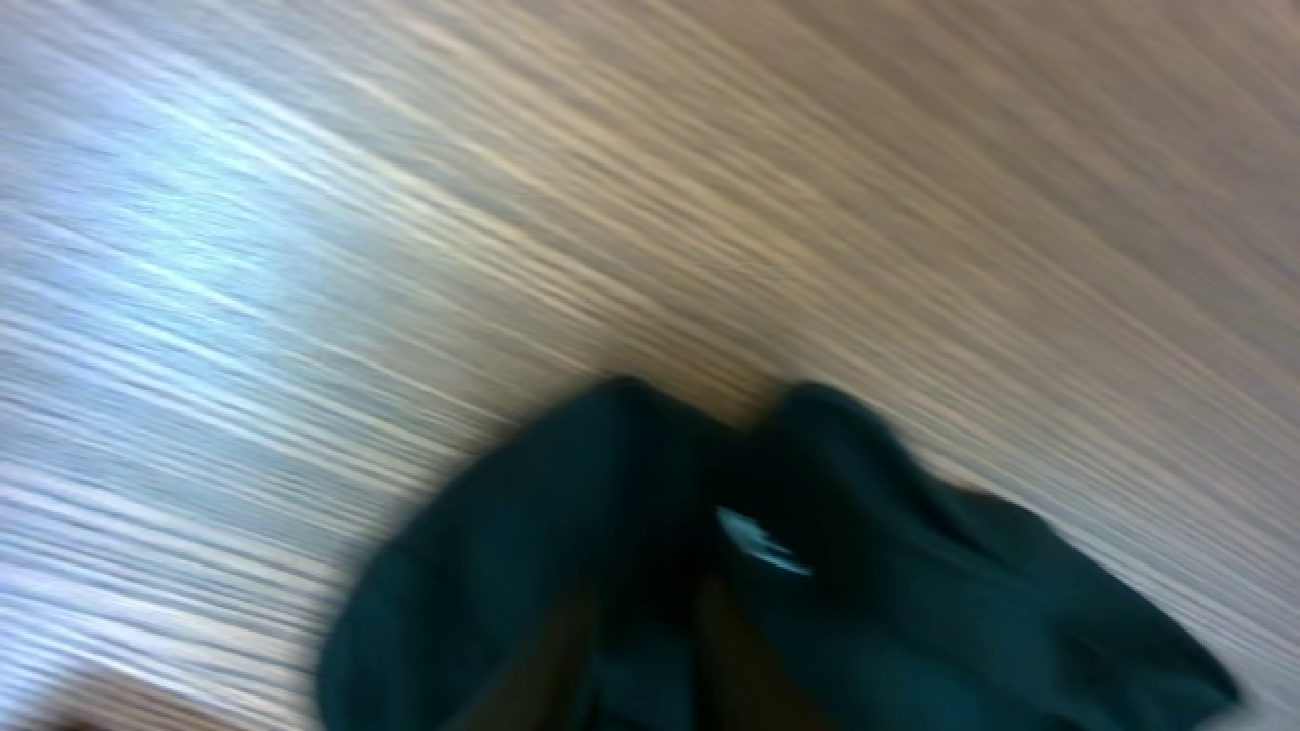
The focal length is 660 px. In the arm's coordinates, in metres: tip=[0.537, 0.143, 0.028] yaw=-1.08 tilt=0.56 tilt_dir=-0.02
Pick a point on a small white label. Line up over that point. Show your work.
Small white label: pixel (758, 537)
Where the gripper would land: (594, 544)
Offset right in the picture ≈ 0.036 m
Offset up in the picture ≈ -0.001 m
Picture right, in the arm's axes = (cos(yaw), sin(yaw)) = (cos(-1.08), sin(-1.08)) = (0.471, -0.882)
Picture up, in the arm's axes = (-sin(yaw), cos(yaw)) = (0.882, 0.471)
Move = offset right · picture right + offset up · picture up = 0.036 · (0.471, -0.882) + (-0.001) · (0.882, 0.471) = (0.016, -0.032) m
New position = tip + move = (0.537, 0.143) + (0.016, -0.032) = (0.553, 0.111) m
Length of the move = √(0.016² + (-0.032)²) = 0.036 m
Lined up already (within 0.02 m)? 0.036 ≥ 0.02, so no
